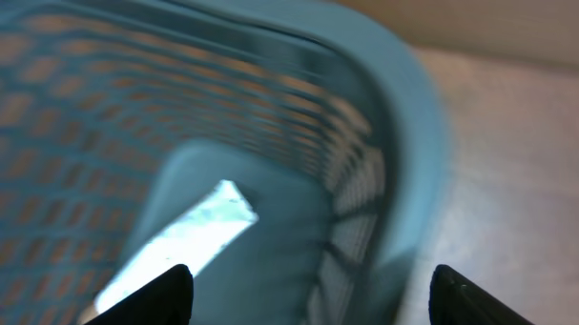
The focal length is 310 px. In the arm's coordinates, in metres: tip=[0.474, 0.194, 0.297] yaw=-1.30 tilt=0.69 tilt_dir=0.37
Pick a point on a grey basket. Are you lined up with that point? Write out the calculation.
Grey basket: pixel (102, 125)
Where the gripper would land, going straight down: (323, 255)
Error right in the image ≈ -0.212 m
Error up in the image ≈ 0.121 m
Image right, in the arm's axes = (cos(yaw), sin(yaw)) = (cos(-1.30), sin(-1.30)) = (0.267, -0.964)
Image up, in the arm's axes = (-sin(yaw), cos(yaw)) = (0.964, 0.267)
Move = error right × image right + error up × image up = -0.212 × (0.267, -0.964) + 0.121 × (0.964, 0.267) = (0.060, 0.237) m
Goal = tip + move = (0.474, 0.194) + (0.060, 0.237) = (0.534, 0.431) m
Distance to move = √(0.060² + 0.237²) = 0.244 m
Lined up (within 0.02 m)? 0.244 ≥ 0.02, so no
